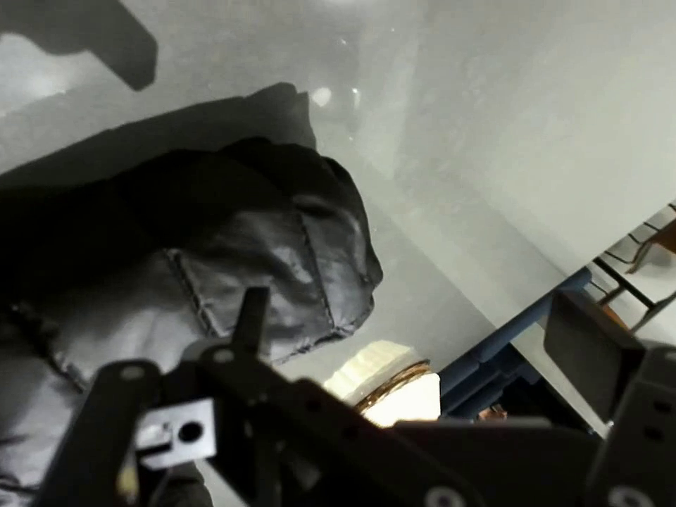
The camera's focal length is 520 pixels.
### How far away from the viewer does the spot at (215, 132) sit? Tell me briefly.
About 0.231 m from the camera.

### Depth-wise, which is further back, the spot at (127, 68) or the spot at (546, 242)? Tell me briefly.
The spot at (546, 242), it's more distant.

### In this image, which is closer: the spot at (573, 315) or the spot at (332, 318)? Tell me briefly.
the spot at (573, 315)

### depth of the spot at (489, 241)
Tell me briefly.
It's about 0.620 m away.

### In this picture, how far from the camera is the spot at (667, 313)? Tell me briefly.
Its depth is about 4.410 m.

